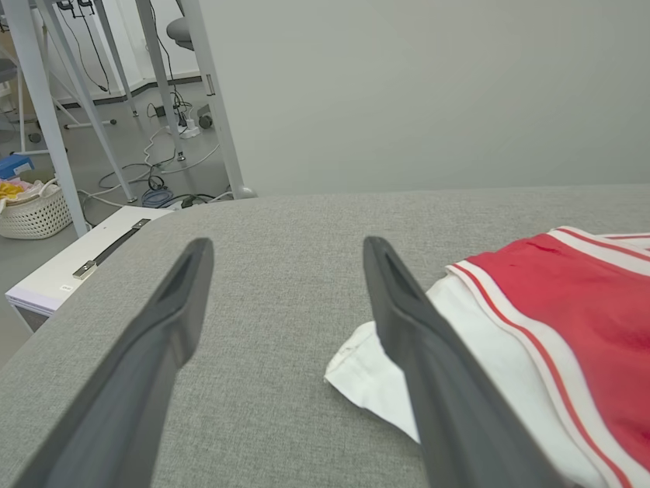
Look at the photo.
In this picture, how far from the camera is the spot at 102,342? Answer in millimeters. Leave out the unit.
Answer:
273
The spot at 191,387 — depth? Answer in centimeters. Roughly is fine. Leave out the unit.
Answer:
23
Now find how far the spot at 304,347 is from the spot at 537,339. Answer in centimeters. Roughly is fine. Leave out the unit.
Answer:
13
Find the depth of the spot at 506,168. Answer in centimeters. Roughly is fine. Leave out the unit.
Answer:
61
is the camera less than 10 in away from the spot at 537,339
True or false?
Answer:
True
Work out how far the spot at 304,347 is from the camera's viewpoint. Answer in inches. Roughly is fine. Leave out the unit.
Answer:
10
